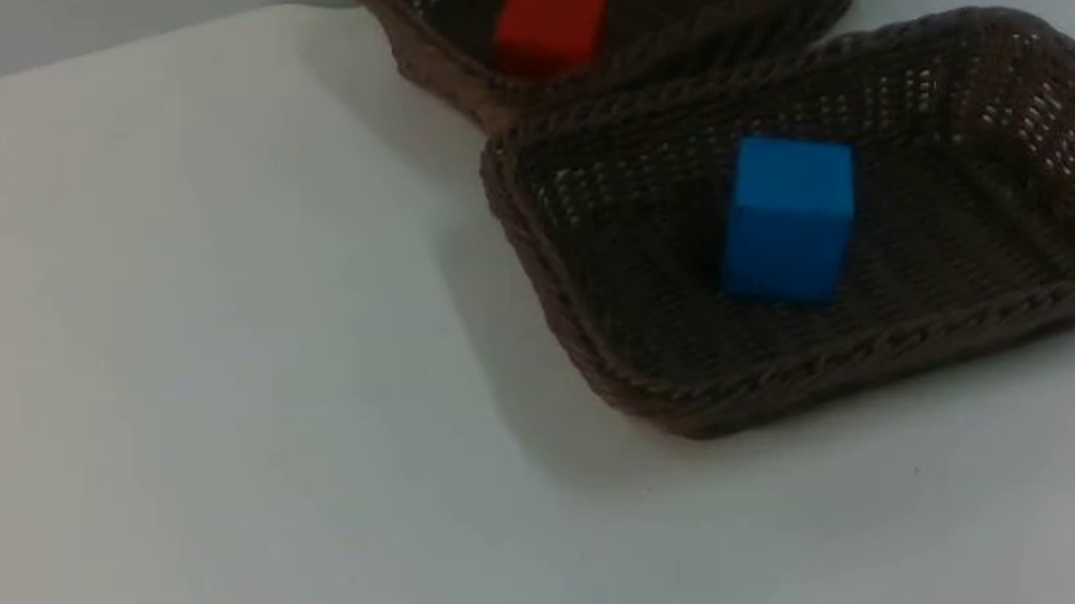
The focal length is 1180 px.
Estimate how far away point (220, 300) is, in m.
0.574
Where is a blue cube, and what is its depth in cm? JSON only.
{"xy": [792, 217], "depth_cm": 50.3}
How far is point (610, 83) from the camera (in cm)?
56.6
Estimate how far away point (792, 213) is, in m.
0.501
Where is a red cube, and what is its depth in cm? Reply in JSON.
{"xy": [551, 26], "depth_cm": 59.4}
